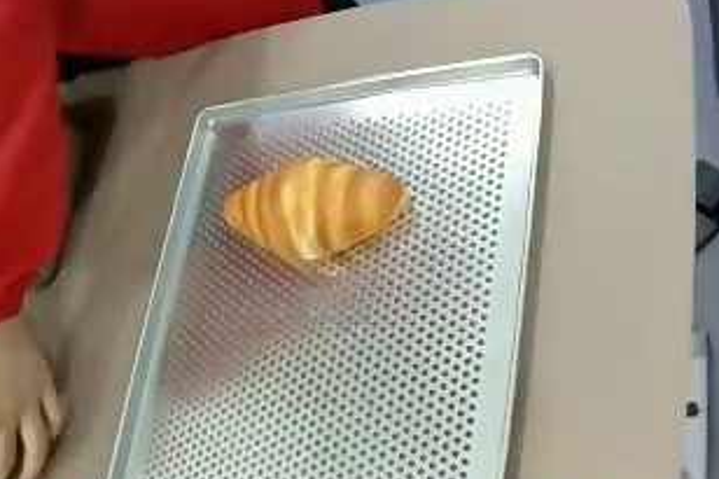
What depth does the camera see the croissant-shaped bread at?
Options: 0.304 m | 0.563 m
0.563 m
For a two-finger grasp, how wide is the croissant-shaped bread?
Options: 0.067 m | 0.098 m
0.067 m
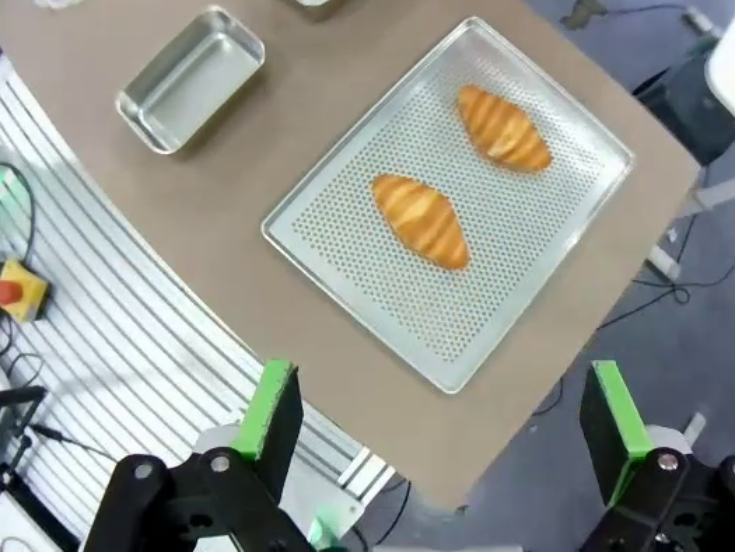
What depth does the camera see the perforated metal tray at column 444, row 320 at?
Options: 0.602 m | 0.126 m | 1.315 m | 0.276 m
0.602 m
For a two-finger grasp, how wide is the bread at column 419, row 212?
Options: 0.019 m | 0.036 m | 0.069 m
0.069 m
